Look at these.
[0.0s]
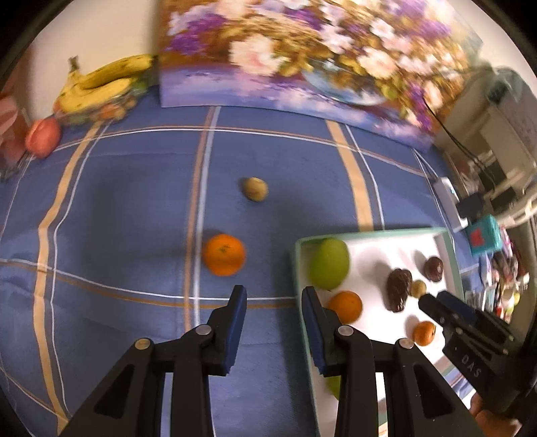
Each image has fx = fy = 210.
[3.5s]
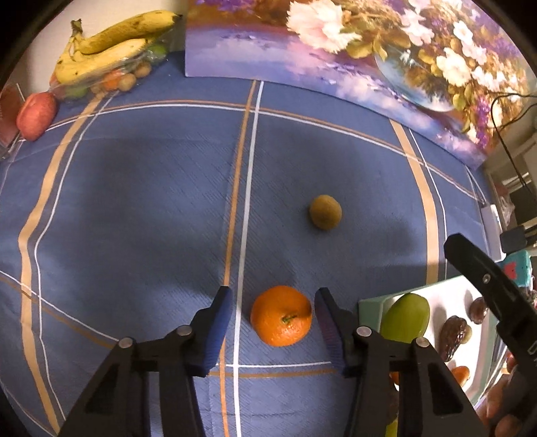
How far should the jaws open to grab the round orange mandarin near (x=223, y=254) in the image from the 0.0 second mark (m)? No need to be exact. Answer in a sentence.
The breadth of the round orange mandarin near (x=223, y=254) in the image from the 0.0 second mark is about 0.04 meters.

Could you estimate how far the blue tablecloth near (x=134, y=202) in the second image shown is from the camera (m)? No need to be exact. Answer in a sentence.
The estimated depth of the blue tablecloth near (x=134, y=202) in the second image shown from the camera is 0.13 meters.

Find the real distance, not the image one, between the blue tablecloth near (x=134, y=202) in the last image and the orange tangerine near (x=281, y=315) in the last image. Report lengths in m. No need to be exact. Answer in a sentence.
Going straight from the blue tablecloth near (x=134, y=202) in the last image to the orange tangerine near (x=281, y=315) in the last image covers 0.14 meters.

